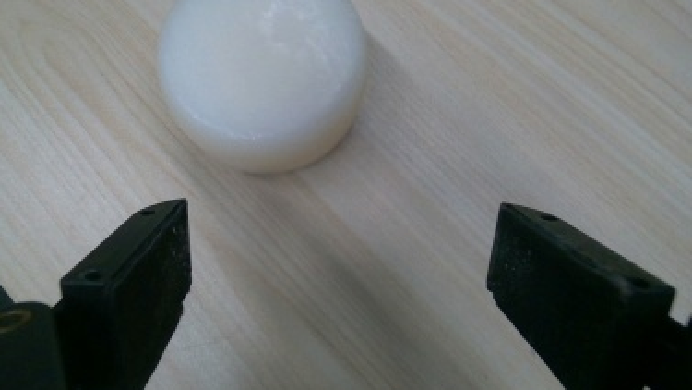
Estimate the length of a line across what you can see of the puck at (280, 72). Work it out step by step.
True span ≈ 6.3 cm
Endpoints: (159, 72), (368, 72)
Span in the image = 368 − 159 = 209 px
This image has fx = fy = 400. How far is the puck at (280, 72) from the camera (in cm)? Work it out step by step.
Distance = focal length × true span / span in the image = 400 × 6.3 / 209 = 12.1 cm
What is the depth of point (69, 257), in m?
0.15
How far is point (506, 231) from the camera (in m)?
0.09
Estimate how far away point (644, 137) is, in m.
0.14
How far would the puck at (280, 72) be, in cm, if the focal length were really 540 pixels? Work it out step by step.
Distance = focal length × true span / span in the image = 540 × 6.3 / 209 = 16.3 cm
